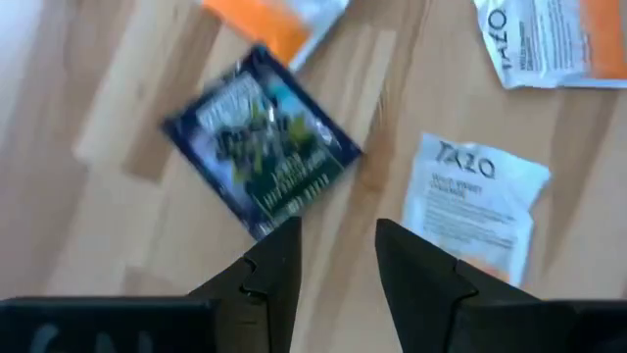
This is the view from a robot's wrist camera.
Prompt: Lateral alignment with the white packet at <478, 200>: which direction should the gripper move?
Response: right

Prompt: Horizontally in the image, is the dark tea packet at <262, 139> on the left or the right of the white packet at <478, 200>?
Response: left

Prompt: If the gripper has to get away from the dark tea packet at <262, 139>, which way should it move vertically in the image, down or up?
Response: down

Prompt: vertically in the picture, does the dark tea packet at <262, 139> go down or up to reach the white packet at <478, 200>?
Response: down

